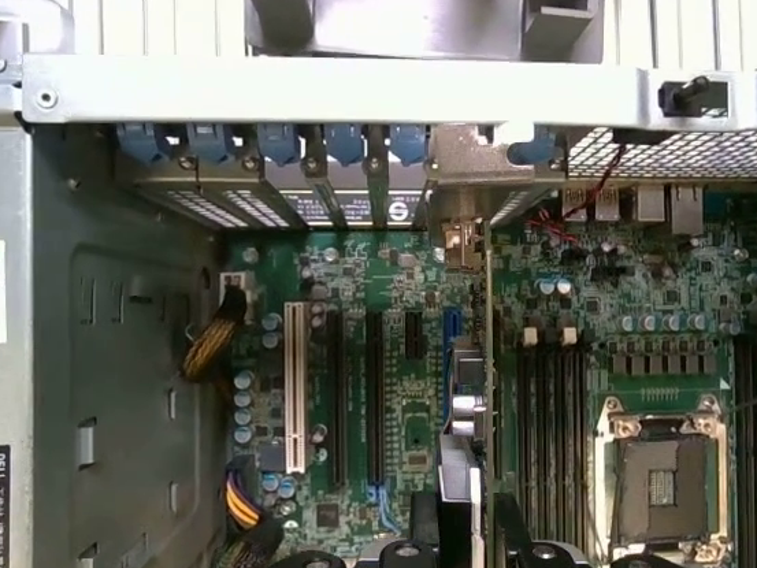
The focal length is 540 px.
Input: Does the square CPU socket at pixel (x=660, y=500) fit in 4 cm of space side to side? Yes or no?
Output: no
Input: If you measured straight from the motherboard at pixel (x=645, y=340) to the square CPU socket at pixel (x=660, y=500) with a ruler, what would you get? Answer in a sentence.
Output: Between the motherboard at pixel (x=645, y=340) and the square CPU socket at pixel (x=660, y=500), the distance is 8.9 cm.
